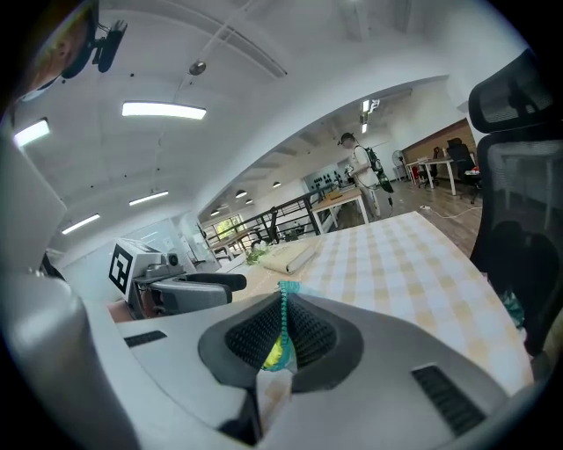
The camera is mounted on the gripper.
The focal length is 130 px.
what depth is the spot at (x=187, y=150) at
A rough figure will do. 10 feet
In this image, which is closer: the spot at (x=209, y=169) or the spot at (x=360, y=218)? the spot at (x=360, y=218)
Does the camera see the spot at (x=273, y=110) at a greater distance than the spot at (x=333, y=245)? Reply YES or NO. YES
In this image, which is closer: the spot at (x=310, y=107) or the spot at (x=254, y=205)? the spot at (x=310, y=107)
